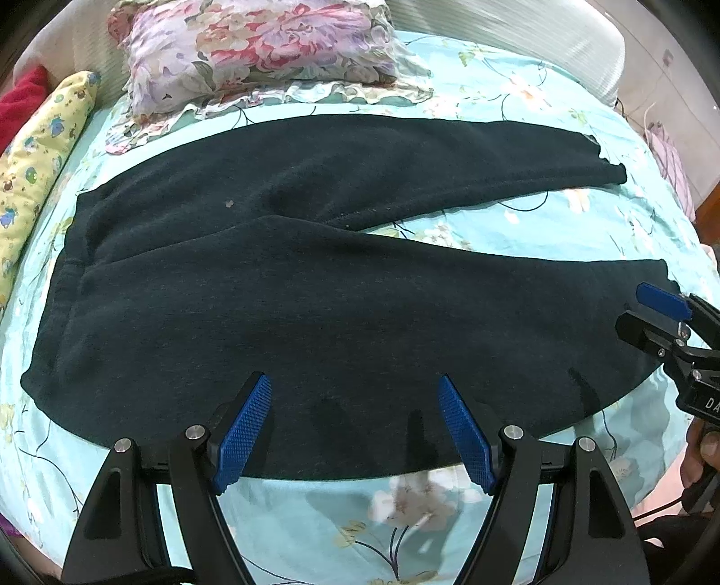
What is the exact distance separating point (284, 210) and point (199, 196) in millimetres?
79

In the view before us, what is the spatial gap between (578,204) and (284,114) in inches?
13.28

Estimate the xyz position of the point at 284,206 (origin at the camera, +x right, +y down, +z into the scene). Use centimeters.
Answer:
(-5.0, -6.7, 18.1)

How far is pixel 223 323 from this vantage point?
14.9cm

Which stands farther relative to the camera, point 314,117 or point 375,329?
point 314,117

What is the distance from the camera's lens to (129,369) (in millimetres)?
134

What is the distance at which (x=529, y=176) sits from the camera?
21.7 cm

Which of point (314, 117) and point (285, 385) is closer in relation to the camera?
point (285, 385)

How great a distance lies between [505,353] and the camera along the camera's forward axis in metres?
0.152

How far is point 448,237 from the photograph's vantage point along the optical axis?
0.644ft

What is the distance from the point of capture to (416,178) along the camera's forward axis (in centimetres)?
21.1

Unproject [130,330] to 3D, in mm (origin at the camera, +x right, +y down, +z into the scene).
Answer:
(-154, 19, 143)

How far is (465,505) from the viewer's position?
0.121 metres

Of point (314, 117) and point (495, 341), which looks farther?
point (314, 117)

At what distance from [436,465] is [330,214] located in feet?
0.565

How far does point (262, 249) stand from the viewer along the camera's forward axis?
16.5cm

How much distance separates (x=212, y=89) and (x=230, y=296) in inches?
11.90

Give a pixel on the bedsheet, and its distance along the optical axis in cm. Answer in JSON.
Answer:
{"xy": [517, 90], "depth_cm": 30.2}
